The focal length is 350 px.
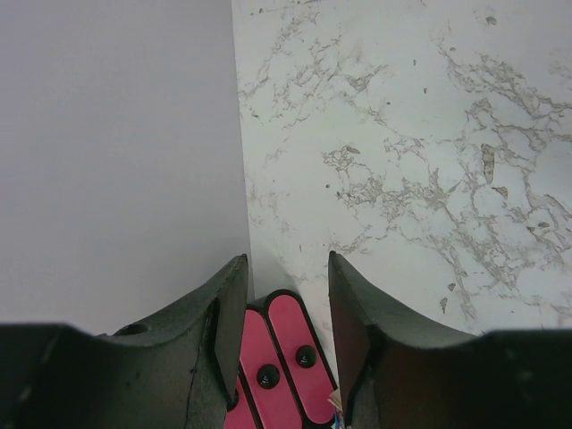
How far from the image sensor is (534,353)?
0.105ft

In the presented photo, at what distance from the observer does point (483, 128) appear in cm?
22.8

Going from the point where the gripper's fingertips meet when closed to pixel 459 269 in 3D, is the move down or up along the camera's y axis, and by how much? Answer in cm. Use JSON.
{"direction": "down", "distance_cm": 2.3}

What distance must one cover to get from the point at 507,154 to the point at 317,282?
0.981 ft

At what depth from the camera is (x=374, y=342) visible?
0.066 metres

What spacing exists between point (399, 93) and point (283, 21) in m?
0.188

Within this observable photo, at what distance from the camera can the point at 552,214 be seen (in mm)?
206

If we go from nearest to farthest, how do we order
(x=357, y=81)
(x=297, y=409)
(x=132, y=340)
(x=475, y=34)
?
(x=132, y=340) < (x=475, y=34) < (x=357, y=81) < (x=297, y=409)

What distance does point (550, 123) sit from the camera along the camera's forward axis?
0.196 meters

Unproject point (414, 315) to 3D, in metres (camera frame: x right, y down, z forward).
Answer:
(0.029, 0.024, 0.083)

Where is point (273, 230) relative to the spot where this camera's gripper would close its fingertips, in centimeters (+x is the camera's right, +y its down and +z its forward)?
(-2.5, 0.4, 39.9)

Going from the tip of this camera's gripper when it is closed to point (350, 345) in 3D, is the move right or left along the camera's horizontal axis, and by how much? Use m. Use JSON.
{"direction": "right", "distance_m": 0.017}

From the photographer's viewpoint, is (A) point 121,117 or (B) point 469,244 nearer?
(B) point 469,244

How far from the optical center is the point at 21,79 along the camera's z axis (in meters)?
0.395

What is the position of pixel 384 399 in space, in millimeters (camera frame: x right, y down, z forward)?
(17, 34, 65)

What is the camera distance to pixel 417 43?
255mm

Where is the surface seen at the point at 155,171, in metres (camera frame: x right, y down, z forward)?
(-0.200, -0.066, 0.513)

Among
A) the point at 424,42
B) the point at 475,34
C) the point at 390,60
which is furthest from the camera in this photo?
the point at 390,60

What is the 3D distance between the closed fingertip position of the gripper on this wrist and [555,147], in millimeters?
169

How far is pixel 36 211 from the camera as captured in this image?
1.468 ft

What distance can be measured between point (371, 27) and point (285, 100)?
15.9 centimetres

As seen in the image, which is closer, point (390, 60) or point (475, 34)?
point (475, 34)

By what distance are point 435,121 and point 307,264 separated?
0.905ft

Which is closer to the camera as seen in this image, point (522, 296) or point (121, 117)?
point (522, 296)

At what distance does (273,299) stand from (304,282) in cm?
5.0

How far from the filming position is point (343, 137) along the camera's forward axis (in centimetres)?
35.1

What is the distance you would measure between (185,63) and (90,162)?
0.608 feet
